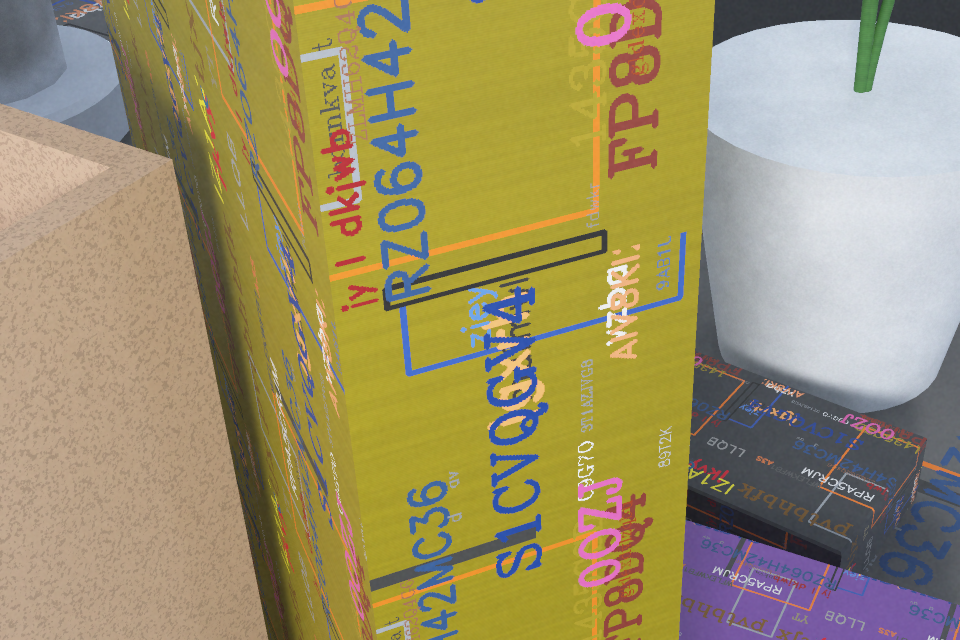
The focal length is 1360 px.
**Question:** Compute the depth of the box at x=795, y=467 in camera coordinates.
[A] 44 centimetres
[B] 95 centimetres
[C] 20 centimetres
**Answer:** A

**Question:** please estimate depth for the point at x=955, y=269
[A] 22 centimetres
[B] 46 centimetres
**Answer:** B

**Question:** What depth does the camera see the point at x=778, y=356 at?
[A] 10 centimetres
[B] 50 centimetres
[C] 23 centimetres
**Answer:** B

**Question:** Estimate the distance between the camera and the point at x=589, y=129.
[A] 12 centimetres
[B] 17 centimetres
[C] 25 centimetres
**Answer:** B

